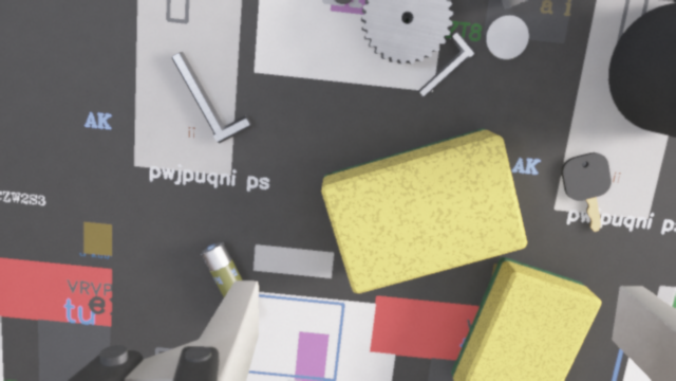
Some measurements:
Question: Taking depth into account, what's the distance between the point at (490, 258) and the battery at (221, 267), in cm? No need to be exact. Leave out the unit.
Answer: 16

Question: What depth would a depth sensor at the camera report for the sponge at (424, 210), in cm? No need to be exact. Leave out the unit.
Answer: 30

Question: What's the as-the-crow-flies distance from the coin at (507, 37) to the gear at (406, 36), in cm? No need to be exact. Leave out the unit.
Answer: 6

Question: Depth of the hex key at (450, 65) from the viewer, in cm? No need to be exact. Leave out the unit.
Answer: 31

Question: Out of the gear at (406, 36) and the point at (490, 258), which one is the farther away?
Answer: point at (490, 258)

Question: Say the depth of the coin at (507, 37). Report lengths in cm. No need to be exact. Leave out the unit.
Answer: 31

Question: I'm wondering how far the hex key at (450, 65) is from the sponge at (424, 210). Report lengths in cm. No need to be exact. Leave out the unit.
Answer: 8

